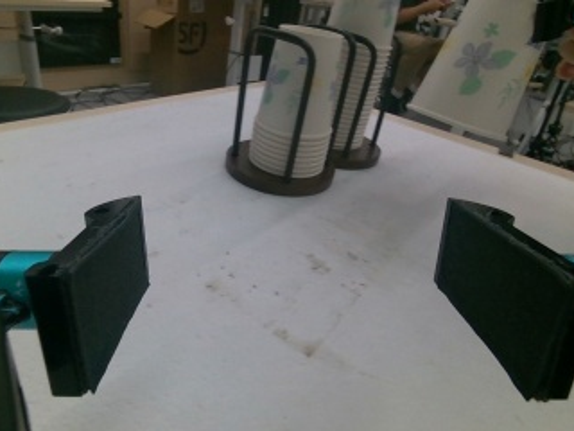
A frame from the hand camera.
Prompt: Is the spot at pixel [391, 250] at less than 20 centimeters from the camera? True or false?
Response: False

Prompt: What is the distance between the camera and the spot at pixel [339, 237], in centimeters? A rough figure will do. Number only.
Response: 30

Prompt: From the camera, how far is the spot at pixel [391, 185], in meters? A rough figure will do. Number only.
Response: 0.41

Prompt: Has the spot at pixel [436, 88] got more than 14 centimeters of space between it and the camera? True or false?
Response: True

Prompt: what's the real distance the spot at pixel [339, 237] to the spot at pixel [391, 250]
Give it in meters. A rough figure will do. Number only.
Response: 0.04

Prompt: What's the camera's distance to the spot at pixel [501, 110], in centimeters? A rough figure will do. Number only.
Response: 27

